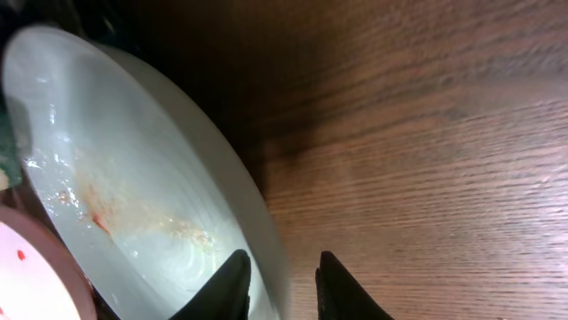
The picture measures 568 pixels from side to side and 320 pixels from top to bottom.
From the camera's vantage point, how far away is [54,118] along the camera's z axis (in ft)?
0.48

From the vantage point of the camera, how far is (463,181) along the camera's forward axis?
0.343ft

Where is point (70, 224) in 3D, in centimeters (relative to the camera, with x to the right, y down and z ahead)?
(-13.3, 4.1, 18.0)

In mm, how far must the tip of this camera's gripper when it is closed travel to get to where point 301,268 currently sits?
63

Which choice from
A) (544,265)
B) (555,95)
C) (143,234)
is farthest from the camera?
(143,234)

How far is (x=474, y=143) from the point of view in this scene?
0.323 feet

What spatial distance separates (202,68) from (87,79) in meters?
0.05

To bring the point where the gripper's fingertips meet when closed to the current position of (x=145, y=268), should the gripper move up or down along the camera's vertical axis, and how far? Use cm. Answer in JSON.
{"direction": "down", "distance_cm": 3.0}

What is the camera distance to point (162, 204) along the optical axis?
142mm

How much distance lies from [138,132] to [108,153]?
0.098 feet

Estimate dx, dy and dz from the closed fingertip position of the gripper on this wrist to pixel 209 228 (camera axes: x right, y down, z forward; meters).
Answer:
(-0.033, -0.003, 0.037)

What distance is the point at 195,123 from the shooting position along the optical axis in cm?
9.8

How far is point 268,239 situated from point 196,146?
4.0 cm

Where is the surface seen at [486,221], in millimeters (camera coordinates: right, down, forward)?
(77, 23, 107)

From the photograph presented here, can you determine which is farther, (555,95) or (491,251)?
(491,251)

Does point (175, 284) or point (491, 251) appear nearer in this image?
point (491, 251)

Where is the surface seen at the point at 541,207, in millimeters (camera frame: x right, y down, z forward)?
(90, 17, 98)

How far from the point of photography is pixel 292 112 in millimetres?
119

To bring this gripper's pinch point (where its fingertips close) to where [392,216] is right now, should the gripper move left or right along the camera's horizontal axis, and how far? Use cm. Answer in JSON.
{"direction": "right", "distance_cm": 4.7}

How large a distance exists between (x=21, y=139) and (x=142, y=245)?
3.60 inches

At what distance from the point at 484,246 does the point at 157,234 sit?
151mm

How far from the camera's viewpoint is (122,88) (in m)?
0.12

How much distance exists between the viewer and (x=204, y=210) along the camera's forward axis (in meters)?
0.13

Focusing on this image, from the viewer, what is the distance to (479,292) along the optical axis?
0.12 m

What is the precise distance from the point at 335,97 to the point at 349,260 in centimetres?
7.9

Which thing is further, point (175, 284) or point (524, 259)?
point (175, 284)

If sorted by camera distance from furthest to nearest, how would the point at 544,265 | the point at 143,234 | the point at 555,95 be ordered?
1. the point at 143,234
2. the point at 544,265
3. the point at 555,95
